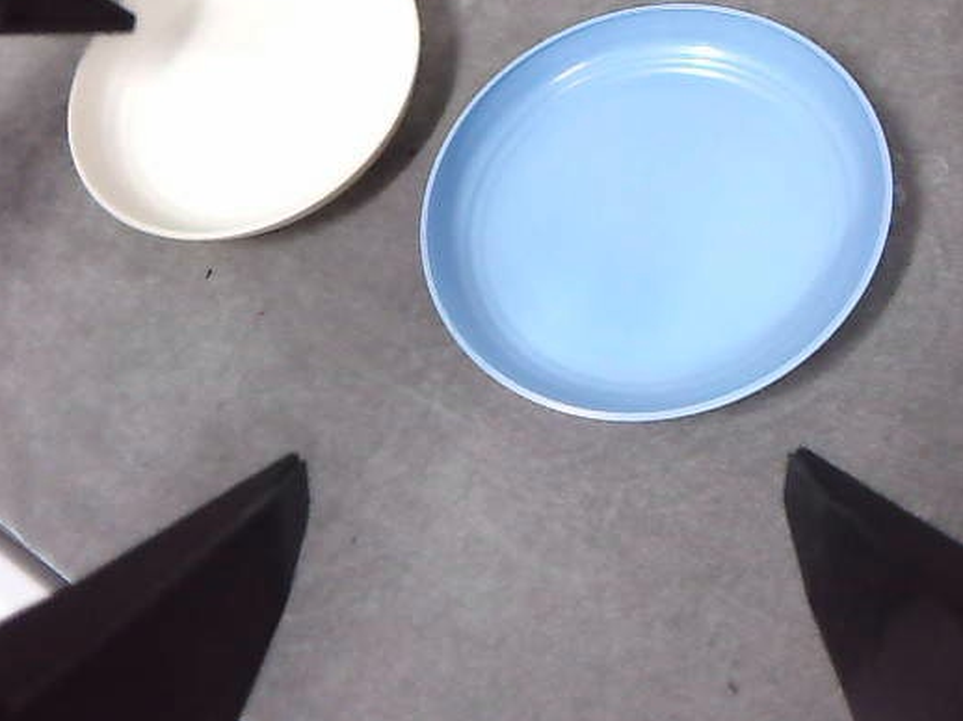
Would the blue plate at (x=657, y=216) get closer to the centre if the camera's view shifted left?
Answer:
No.
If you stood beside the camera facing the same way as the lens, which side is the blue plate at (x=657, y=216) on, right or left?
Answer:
Right.
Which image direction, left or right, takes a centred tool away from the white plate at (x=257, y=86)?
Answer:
Right.
